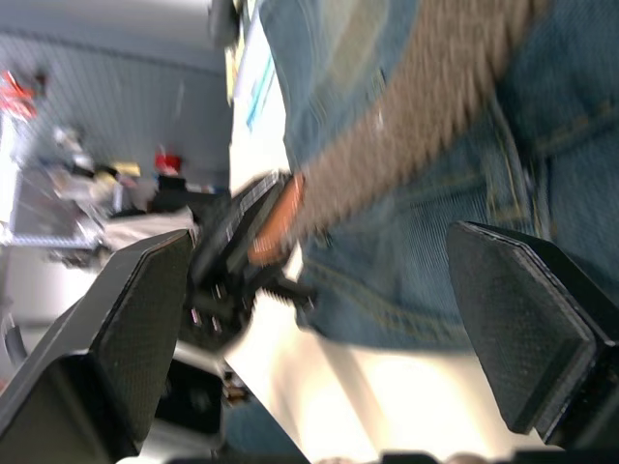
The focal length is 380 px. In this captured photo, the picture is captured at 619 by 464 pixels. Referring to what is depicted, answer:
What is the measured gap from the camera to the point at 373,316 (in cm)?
21.0

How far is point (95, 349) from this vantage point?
0.058m

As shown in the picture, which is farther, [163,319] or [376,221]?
[376,221]

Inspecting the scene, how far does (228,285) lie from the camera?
0.577 ft

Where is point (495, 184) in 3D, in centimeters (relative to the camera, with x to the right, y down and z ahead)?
(5.7, -1.4, 11.5)

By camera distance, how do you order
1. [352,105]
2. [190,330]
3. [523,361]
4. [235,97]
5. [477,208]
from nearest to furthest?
[523,361]
[477,208]
[190,330]
[352,105]
[235,97]

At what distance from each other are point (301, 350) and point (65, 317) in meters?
0.278

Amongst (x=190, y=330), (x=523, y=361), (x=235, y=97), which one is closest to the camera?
(x=523, y=361)

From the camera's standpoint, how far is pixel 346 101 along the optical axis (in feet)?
0.820

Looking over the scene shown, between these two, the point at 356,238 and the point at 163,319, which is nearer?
the point at 163,319

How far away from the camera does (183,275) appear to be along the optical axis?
98 mm

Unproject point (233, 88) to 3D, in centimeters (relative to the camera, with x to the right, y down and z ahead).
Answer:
(-10.5, -19.6, 52.7)

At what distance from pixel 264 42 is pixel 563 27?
1.421 ft

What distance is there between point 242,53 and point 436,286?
44.0cm

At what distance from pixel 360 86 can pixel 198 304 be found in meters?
0.159

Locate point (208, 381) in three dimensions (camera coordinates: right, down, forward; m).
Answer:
(-0.047, 0.072, 0.177)

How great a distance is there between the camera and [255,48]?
1.567 ft

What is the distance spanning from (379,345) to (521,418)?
138mm

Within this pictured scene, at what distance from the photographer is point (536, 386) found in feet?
0.222

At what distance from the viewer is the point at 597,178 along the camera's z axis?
81 millimetres

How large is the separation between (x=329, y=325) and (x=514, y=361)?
19.5 cm

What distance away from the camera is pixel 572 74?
0.096 metres

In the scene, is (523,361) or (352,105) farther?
(352,105)
